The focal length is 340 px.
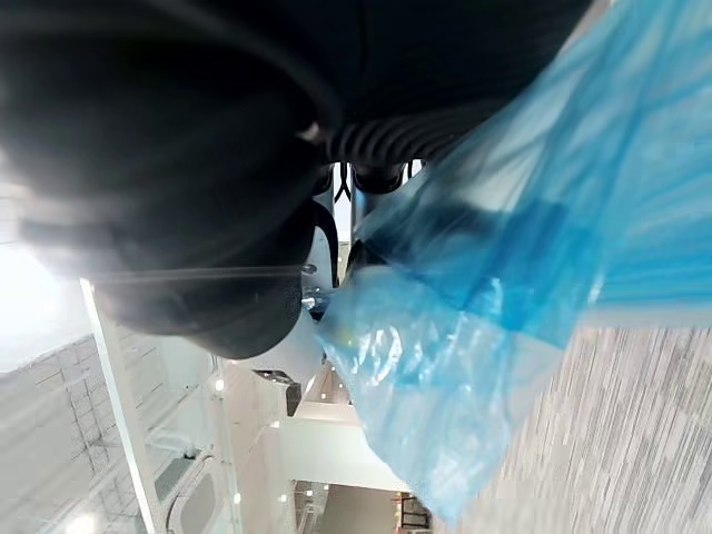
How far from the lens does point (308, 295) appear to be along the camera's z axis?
123mm

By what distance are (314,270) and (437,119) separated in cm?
6.4

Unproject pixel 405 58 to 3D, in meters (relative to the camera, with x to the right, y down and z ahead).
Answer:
(0.009, -0.034, 0.050)

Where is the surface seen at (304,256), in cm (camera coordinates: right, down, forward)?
(-1.0, -0.6, 8.4)

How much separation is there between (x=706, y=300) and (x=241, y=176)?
0.546 feet

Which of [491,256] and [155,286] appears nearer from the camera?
[155,286]

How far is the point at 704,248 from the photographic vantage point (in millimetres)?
117

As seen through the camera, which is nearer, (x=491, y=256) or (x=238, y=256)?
(x=238, y=256)

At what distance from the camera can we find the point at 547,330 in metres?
0.089

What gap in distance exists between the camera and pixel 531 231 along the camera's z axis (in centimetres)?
9.1

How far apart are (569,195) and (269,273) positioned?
0.080m

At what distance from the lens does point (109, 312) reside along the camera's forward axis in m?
0.081

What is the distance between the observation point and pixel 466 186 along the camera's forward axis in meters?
0.100

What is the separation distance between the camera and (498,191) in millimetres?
95

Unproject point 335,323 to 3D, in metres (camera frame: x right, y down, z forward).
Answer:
(-0.004, 0.015, 0.119)

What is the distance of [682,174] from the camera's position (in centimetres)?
10.1

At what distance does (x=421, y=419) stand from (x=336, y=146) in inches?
3.28

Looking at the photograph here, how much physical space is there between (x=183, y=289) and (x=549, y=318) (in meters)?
0.090

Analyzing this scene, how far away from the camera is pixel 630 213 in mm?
93

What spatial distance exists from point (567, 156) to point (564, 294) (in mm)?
36
